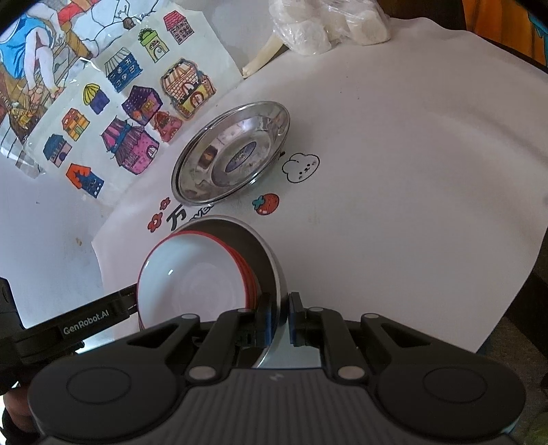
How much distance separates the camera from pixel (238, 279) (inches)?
5.5
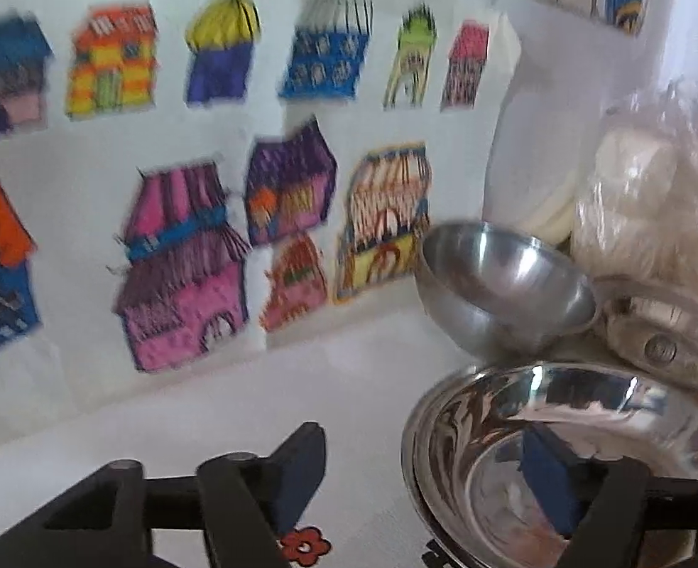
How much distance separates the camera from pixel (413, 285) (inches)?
15.0
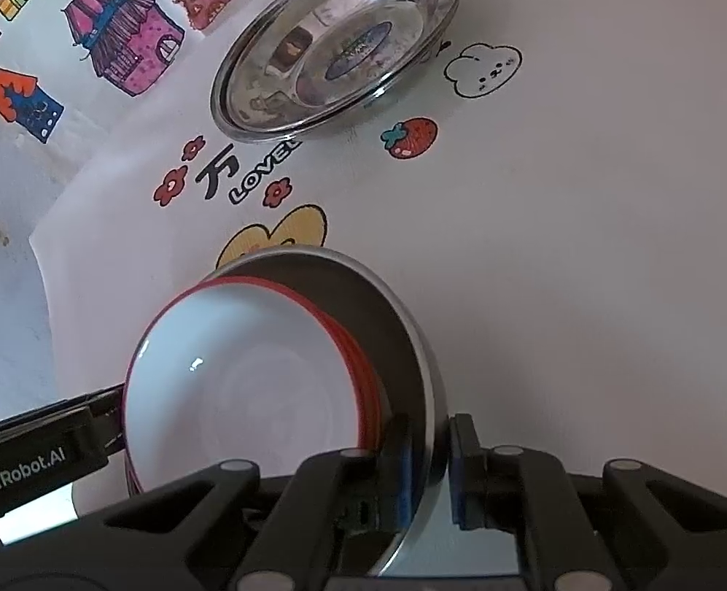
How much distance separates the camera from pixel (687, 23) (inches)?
8.1
